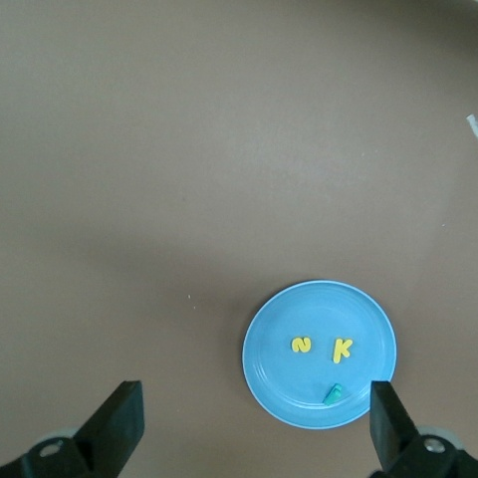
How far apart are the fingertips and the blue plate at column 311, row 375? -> 37.4 centimeters.
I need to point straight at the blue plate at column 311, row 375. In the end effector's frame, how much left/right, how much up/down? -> 4.9 centimeters right, then 14.6 centimeters down.
